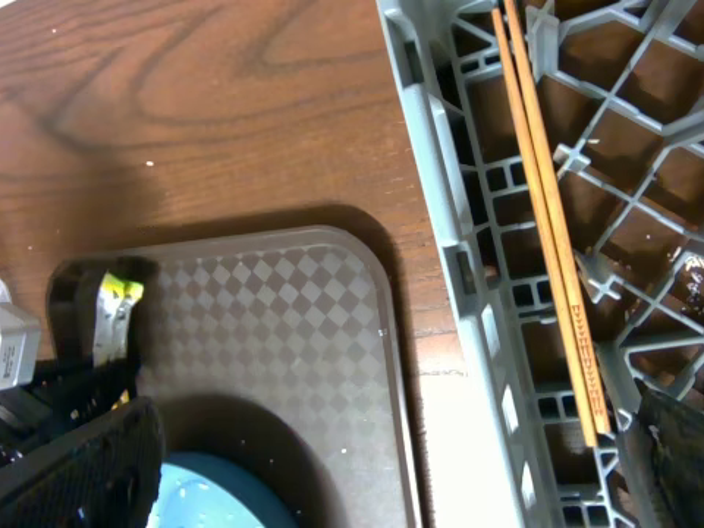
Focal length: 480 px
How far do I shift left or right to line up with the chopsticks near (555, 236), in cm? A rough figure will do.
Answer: 9 centimetres right.
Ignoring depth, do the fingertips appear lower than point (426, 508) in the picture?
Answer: No.
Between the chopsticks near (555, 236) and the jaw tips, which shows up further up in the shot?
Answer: The chopsticks near (555, 236).
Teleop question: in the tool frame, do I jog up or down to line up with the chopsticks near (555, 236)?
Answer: Down.
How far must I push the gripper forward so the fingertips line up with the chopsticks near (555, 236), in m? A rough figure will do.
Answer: Approximately 0.16 metres.
